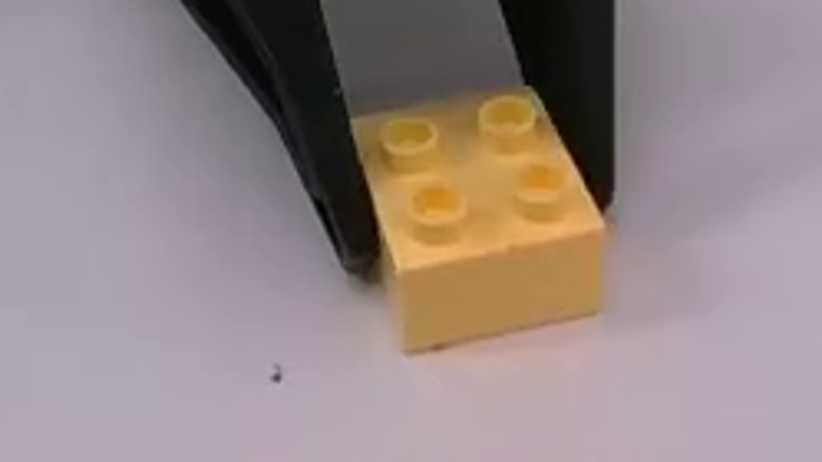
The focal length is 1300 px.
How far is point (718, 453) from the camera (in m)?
0.18
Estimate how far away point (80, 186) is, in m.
0.24
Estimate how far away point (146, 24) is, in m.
0.27
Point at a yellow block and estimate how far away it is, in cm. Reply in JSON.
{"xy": [490, 219], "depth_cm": 19.5}
